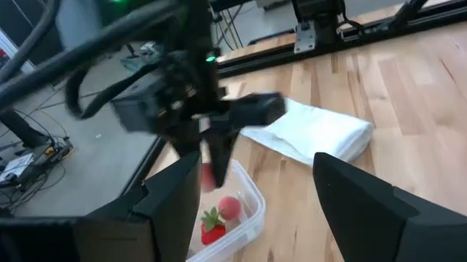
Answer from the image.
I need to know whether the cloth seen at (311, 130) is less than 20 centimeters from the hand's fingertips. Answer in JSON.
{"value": false}
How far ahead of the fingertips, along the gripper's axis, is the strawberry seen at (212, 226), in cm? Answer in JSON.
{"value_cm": 17.8}
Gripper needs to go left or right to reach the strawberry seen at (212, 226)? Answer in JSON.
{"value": "left"}
